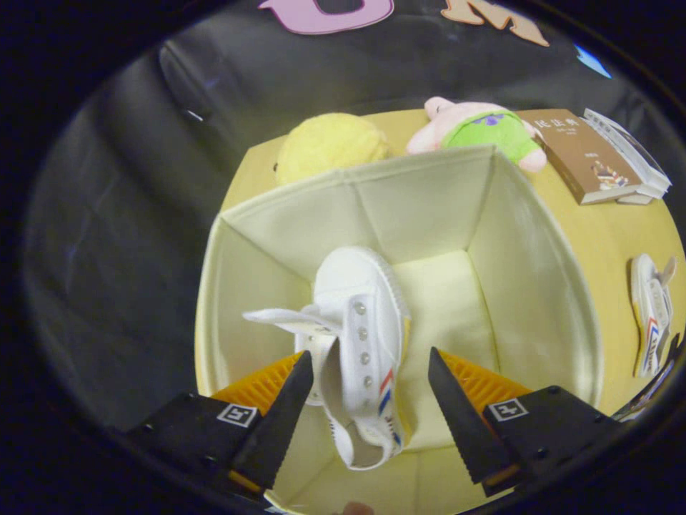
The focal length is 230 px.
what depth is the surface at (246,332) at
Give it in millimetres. 146 millimetres
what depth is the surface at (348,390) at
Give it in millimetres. 113 millimetres
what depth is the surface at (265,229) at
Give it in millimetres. 170 millimetres
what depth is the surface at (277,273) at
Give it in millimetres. 211 millimetres
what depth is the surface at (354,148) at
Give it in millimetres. 269 millimetres
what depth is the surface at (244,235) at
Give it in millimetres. 172 millimetres
